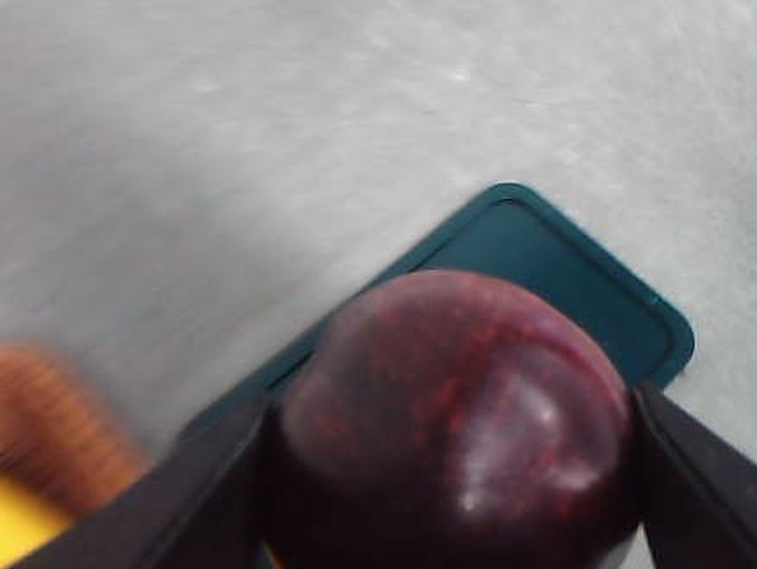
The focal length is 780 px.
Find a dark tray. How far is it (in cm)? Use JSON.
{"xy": [508, 234], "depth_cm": 50.0}
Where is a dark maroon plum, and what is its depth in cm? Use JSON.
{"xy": [451, 490], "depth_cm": 9.7}
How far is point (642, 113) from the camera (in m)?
0.561
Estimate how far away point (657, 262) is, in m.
0.499
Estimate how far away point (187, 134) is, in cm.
52.8
